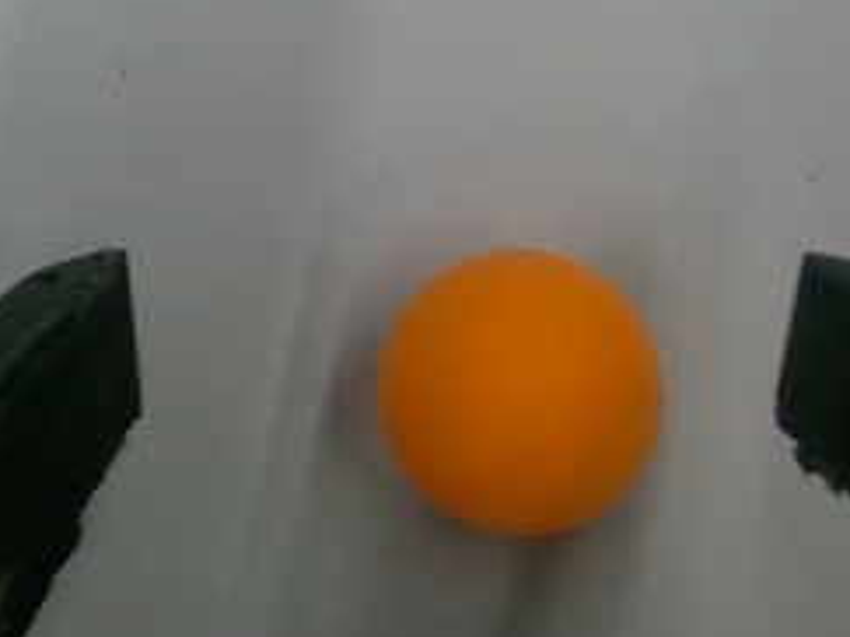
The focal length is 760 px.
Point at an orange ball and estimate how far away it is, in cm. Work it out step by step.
Pixel: (519, 358)
Edge pixels: (521, 250), (521, 533)
Apparent size = 533 - 250 = 283 px
Physical size ≈ 3.9 cm
Depth = focal length × physical size / apparent size = 760 × 3.9 / 283 = 10.5 cm
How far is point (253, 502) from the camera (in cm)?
13.5
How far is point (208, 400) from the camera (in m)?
0.138
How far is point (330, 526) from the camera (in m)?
0.133
